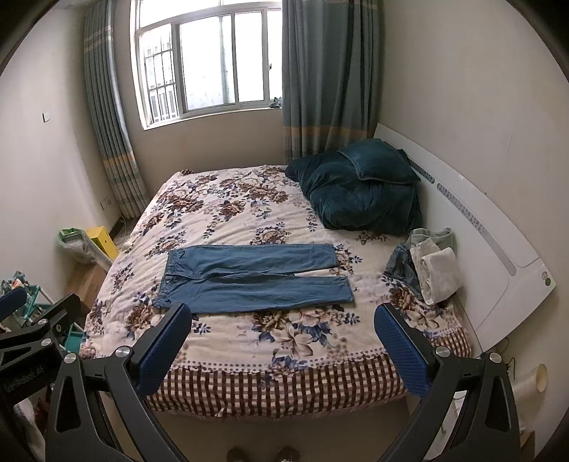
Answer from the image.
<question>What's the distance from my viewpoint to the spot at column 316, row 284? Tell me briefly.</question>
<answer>1.00 m or so.</answer>
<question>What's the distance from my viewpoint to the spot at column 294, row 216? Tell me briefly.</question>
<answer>1.39 m or so.</answer>
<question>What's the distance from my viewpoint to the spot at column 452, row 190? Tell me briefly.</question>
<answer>0.98 m or so.</answer>
